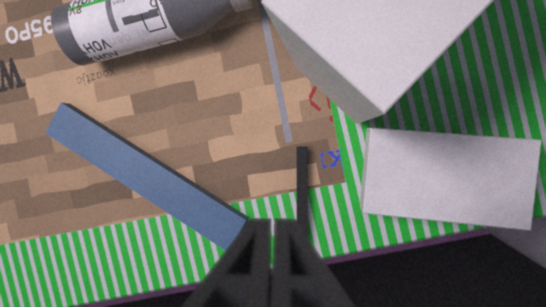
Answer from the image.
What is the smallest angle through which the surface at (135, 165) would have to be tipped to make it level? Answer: around 0 deg
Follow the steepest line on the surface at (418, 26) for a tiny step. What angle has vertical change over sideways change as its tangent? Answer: around 0 deg
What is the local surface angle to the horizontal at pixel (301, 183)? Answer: around 0 deg
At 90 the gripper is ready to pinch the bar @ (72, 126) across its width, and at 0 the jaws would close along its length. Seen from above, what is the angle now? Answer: around 31 deg
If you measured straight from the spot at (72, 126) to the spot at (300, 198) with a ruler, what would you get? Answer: around 20.7 centimeters
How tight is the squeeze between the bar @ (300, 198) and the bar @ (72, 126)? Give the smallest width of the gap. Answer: around 4.1 centimeters
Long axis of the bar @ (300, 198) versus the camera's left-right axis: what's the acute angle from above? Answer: around 90 deg
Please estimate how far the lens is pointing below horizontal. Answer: around 81 deg
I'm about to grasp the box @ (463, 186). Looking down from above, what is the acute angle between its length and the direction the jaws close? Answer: around 4 deg
